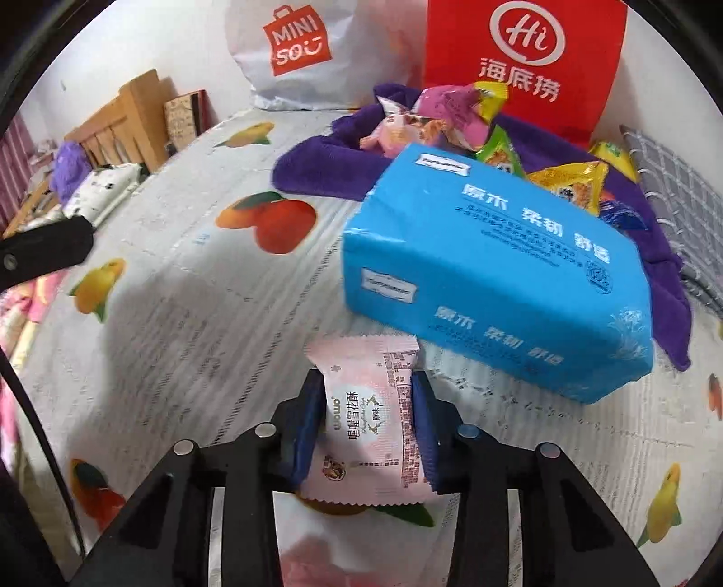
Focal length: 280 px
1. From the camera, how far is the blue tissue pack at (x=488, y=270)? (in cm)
9.0cm
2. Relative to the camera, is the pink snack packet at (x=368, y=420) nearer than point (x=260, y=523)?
nope
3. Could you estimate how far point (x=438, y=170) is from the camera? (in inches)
4.6in
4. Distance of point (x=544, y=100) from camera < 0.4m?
yep
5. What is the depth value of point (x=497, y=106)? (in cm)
17.2cm
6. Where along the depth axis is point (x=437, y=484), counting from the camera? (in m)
0.064m
